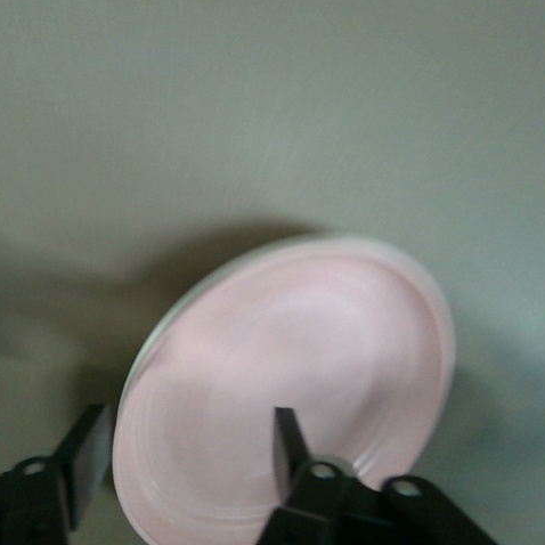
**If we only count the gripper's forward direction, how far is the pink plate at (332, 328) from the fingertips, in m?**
About 0.07 meters along the axis.

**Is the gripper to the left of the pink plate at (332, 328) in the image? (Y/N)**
Y.

